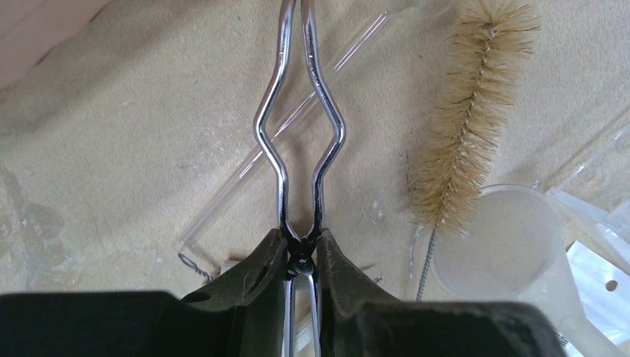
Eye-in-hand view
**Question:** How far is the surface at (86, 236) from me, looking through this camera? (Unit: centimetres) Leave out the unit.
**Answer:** 15.6

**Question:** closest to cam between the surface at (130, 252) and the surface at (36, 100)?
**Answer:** surface at (36, 100)

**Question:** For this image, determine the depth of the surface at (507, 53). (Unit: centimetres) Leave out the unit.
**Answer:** 12.6

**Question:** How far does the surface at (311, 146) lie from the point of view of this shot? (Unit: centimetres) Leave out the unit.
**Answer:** 14.0

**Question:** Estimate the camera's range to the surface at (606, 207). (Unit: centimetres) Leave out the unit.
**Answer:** 14.5

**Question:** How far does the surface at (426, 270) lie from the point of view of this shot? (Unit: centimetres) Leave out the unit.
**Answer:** 15.7

